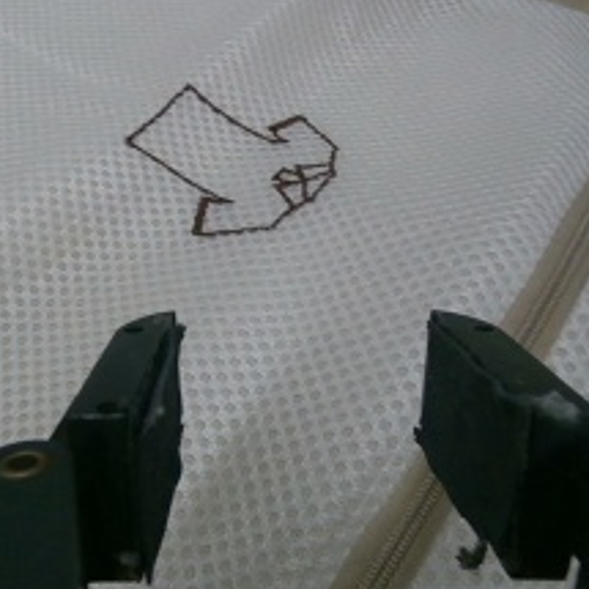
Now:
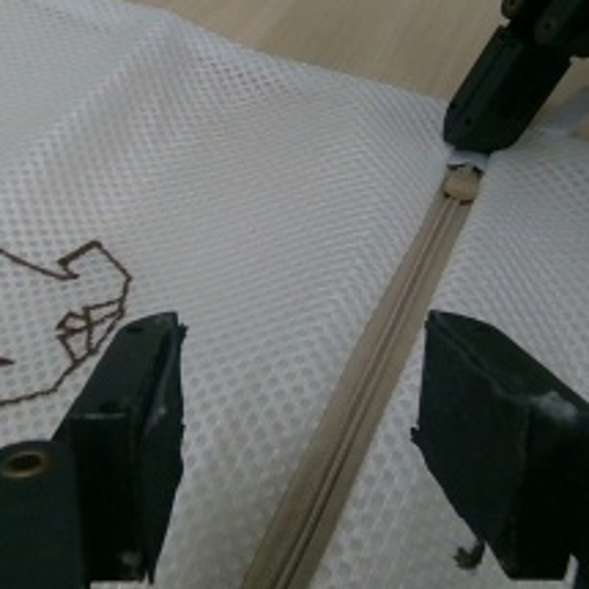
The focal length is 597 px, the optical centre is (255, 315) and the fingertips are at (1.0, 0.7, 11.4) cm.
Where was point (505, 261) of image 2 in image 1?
out of view
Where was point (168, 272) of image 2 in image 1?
[371, 148]
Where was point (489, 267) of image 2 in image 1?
out of view
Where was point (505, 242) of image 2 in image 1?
out of view
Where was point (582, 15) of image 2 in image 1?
out of view
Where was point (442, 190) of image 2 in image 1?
out of view
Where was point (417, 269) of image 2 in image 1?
out of view
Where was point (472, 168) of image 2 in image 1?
out of view
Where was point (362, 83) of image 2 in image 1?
[556, 8]
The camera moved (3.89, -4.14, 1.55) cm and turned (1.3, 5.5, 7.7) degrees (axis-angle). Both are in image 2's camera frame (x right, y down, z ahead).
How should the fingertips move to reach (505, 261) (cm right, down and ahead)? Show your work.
Match in image 1: out of view, so can't triangulate
Depth by eye: about 18.8 cm
Right of the camera = (x - centre x) * depth / focal length = (505 - 255) * 18.8 / 597 = 7.9 cm
Down from the camera = (y - centre y) * depth / focal length = (261 - 315) * 18.8 / 597 = -1.7 cm
Offset = (right, down, depth) - fingertips = (7.9, -1.7, 18.8) - (1.0, 0.7, 11.4) = (6.9, -2.4, 7.4) cm
Between the fingers? no
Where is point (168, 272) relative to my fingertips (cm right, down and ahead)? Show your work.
Match in image 1: (371, 148)
Lens distortion: small
With the camera's turn undone = (371, 148) rotated by (-1.3, -5.5, -7.7) degrees = (290, 154)
Parallax in x = 290 - 168 = 122 px
Pixels from centre = 290 - 255 = 35 px
Depth = (focal length * move right - pixels from centre * move ahead) / parallax = (597 * 3.89 - 35 * 1.55) / 122 = (2322.33 - 54.25) / 122 = 2268.08 / 122 = 18.6 cm
Right of the camera = (x - centre x) * depth / focal length = (168 - 255) * 18.6 / 597 = -2.7 cm
Down from the camera = (y - centre y) * depth / focal length = (272 - 315) * 18.6 / 597 = -1.3 cm
Offset = (right, down, depth) - fingertips = (-2.7, -1.3, 18.6) - (1.0, 0.7, 11.4) = (-3.7, -2.0, 7.2) cm
Between the fingers? no
